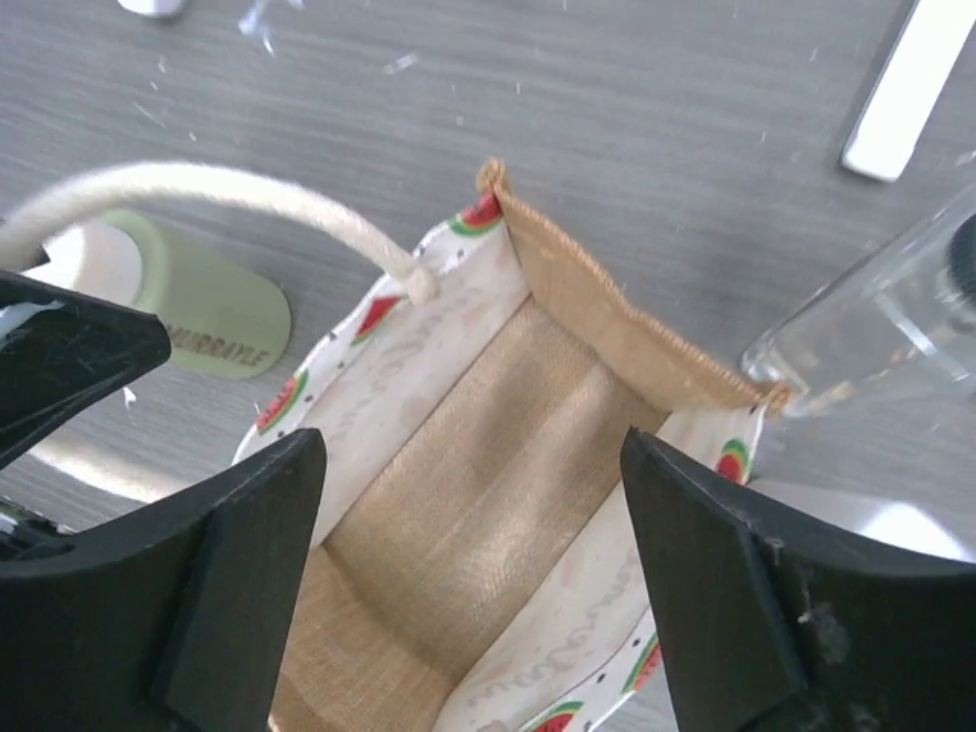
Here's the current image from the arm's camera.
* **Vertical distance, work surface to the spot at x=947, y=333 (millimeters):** 160
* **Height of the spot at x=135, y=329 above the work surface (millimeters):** 220
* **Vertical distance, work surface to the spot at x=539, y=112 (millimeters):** 0
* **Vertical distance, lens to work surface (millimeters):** 354
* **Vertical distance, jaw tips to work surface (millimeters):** 207
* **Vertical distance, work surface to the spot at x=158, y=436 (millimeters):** 0
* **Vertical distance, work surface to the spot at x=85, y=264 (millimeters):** 152
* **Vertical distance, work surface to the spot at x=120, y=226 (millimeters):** 132
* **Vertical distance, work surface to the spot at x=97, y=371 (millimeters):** 225
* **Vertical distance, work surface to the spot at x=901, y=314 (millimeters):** 160
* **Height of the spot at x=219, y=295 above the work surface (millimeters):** 77
